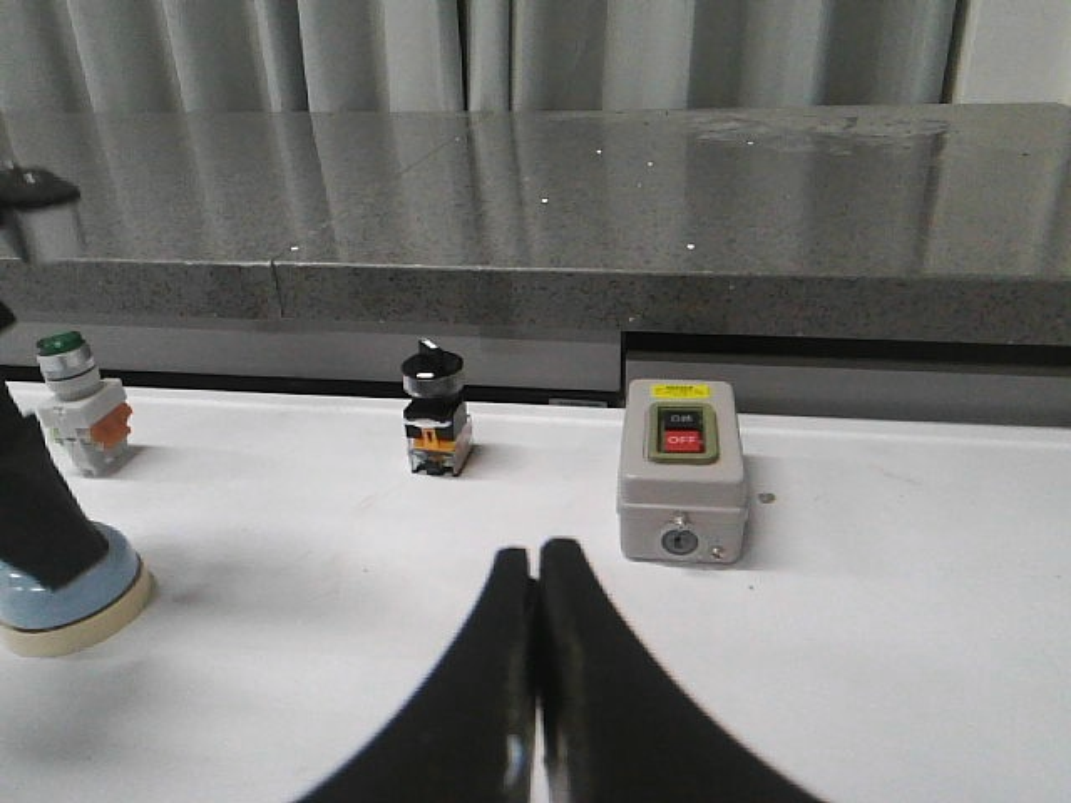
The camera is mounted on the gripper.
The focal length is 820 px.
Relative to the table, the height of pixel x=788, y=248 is 0.095 m.
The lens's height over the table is 0.257 m.
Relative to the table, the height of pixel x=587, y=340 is 0.043 m.
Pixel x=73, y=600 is 0.023 m above the table.
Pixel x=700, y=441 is 0.052 m above the table.
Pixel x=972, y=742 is 0.000 m above the table.
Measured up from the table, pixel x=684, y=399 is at 0.053 m.
